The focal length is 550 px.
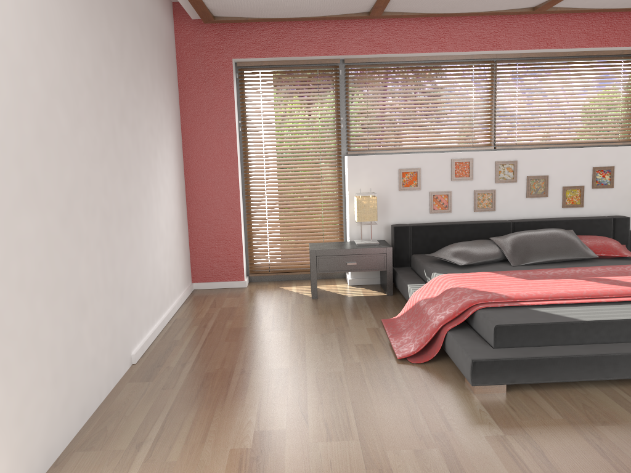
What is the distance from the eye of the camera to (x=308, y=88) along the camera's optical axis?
17.0 feet

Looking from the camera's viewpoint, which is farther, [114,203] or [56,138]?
[114,203]

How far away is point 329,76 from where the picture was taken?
5.18 m

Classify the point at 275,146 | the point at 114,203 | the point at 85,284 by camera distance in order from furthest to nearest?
the point at 275,146 > the point at 114,203 > the point at 85,284

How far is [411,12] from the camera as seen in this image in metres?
4.60

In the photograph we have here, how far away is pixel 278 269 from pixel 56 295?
314 cm

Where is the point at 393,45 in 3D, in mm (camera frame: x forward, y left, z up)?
(4929, -703, 1726)

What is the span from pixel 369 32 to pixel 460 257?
2.19m

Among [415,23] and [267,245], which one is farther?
[267,245]

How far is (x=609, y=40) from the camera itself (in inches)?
196

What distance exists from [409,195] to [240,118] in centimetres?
175

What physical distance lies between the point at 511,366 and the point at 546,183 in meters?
2.86

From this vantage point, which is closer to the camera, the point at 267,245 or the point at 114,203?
the point at 114,203

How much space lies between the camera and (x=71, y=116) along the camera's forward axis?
2563 mm

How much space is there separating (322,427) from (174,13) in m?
3.91

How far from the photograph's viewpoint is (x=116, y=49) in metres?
3.25

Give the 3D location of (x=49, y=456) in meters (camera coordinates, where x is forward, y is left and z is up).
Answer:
(2.21, 1.08, -0.89)

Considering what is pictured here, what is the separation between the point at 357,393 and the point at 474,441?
68cm

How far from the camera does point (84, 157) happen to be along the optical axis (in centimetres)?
269

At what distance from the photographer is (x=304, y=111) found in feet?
16.9

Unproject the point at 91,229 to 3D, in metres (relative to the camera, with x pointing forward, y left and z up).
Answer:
(2.75, 1.13, 0.04)

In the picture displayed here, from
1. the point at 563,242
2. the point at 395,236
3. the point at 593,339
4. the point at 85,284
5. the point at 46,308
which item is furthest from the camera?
the point at 395,236

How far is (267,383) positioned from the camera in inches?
117
